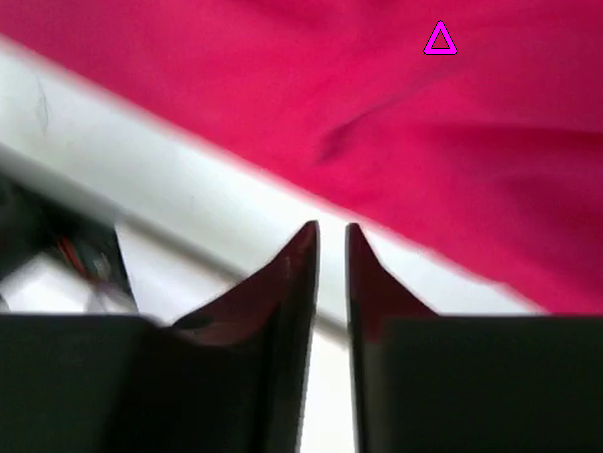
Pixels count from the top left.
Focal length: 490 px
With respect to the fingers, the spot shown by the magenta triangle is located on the right.
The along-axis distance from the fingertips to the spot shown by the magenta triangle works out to 3 in.
